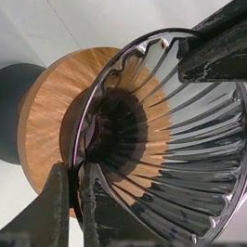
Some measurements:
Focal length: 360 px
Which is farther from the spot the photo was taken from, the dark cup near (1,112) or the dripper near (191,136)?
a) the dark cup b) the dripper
a

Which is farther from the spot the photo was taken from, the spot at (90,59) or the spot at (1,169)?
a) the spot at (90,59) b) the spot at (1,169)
b

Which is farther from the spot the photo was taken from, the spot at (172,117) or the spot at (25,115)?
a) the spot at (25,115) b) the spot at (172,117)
b

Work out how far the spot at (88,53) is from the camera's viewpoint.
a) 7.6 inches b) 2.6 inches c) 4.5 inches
a

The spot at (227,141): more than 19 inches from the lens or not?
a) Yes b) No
b

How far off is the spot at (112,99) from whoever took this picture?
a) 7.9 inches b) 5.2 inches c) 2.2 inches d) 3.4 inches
a

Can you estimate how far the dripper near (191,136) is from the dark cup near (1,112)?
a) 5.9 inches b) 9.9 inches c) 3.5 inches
a

